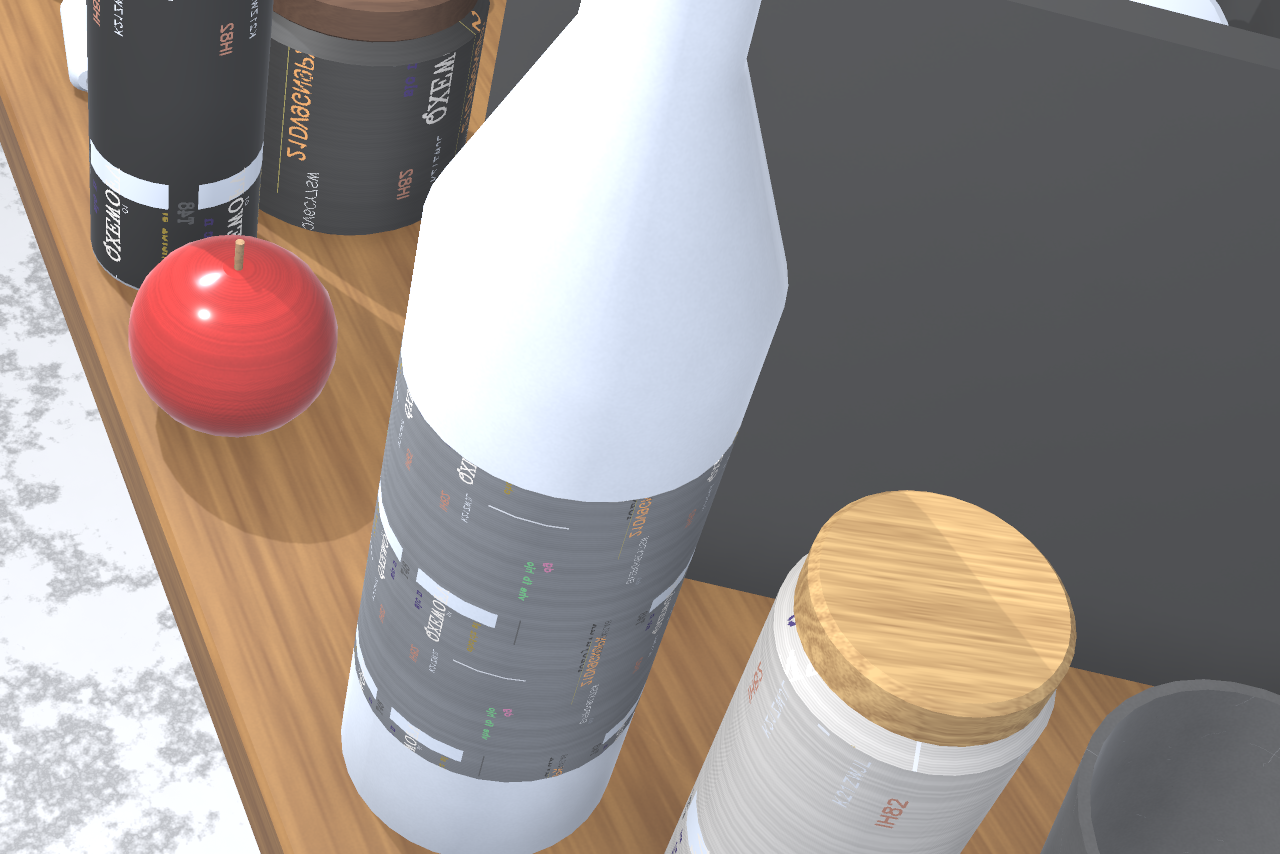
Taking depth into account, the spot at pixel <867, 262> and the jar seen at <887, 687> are one hundred thirty-three millimetres apart.
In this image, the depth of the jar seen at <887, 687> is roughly three hundred sixty-three millimetres.
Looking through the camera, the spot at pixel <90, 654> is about one thousand five hundred forty-two millimetres away.
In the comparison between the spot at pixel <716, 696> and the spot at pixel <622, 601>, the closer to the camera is the spot at pixel <622, 601>.
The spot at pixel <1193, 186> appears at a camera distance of four hundred twenty-eight millimetres.
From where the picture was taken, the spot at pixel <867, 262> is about four hundred fifty-seven millimetres away.
